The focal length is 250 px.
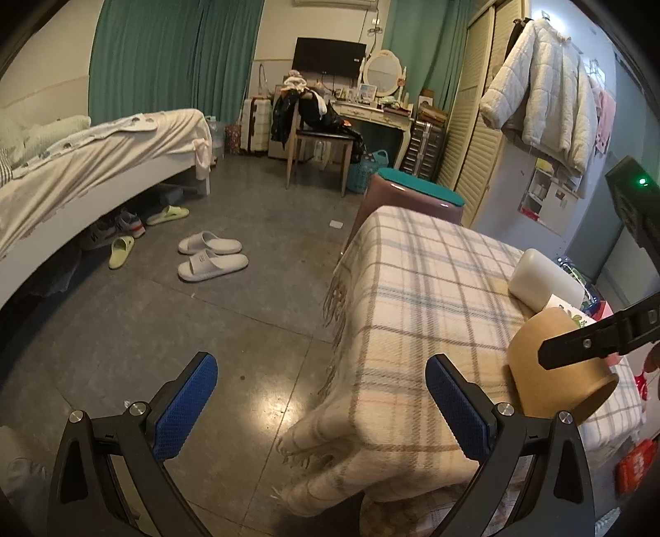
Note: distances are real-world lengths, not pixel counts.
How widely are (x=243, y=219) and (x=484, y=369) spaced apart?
53.83 inches

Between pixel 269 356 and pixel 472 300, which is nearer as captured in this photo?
pixel 472 300

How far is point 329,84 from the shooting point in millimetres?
2095

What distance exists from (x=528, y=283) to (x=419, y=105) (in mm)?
2509

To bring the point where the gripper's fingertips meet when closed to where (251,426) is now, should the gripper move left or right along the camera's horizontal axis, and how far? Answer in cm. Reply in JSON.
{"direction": "left", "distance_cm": 17.9}

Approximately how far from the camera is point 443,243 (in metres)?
0.339

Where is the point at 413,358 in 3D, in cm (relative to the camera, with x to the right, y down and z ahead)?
(7.1, 5.8, 17.8)

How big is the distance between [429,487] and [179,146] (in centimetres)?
154.6

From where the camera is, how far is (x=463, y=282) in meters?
0.271

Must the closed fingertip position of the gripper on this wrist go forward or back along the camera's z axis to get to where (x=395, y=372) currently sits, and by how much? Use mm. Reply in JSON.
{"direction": "forward", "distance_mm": 36}

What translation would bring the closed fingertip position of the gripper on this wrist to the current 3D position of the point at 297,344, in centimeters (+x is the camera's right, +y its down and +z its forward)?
(-7.3, 16.2, 66.5)

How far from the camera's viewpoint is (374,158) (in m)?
1.861

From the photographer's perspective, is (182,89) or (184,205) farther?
(182,89)

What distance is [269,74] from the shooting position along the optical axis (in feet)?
7.057

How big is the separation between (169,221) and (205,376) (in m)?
1.455

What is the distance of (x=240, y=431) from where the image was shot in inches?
21.64

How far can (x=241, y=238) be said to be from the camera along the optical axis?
1.193 m

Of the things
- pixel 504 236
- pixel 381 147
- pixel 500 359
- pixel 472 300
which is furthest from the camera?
pixel 381 147

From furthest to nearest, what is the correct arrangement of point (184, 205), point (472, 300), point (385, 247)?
point (184, 205)
point (385, 247)
point (472, 300)

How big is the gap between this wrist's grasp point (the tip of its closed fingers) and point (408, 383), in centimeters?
7.8

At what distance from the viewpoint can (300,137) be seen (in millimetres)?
1554

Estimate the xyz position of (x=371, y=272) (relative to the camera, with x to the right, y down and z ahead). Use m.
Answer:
(0.053, -0.011, 0.261)

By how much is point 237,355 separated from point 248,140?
243.4cm

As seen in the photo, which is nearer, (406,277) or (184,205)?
(406,277)

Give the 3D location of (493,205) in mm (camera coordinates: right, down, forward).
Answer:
(900, -403, 1053)

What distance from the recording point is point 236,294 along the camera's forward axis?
0.909 m

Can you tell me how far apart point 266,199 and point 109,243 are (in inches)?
40.46
